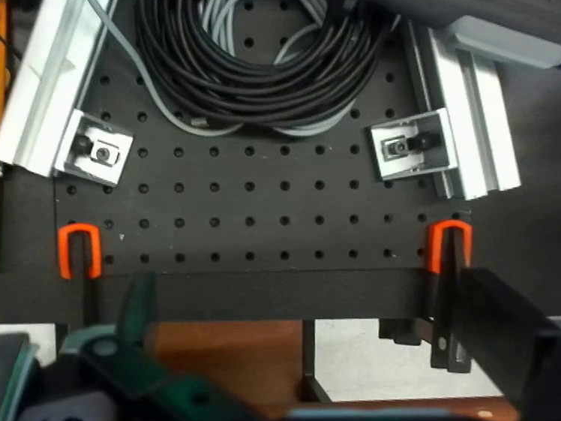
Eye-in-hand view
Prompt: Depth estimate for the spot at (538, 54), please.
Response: Approximately 14.8 in.

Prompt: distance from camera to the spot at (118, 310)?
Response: Approximately 16.1 in.

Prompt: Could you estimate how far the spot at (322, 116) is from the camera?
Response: Approximately 15.6 in.

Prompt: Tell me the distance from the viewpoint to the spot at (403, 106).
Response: Approximately 17.0 in.

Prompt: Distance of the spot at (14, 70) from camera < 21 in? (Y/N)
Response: Y.

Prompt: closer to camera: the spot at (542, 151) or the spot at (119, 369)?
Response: The spot at (119, 369).

